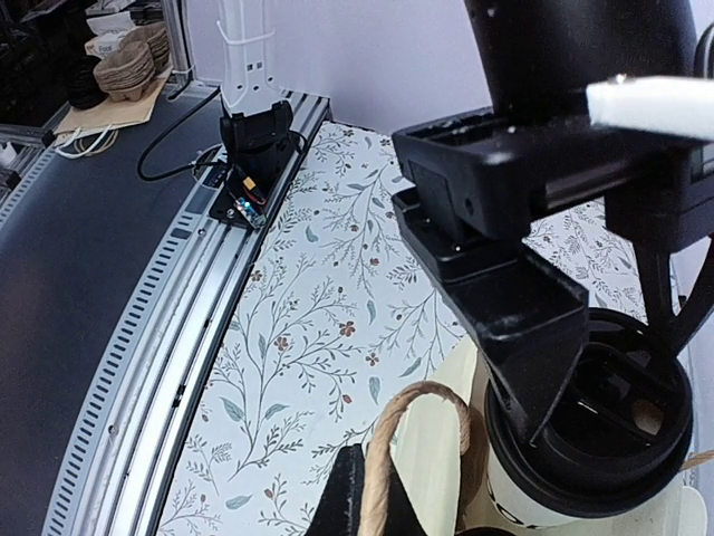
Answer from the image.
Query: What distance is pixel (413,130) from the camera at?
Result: 9 centimetres, roughly.
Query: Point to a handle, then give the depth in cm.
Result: (380,460), 8 centimetres
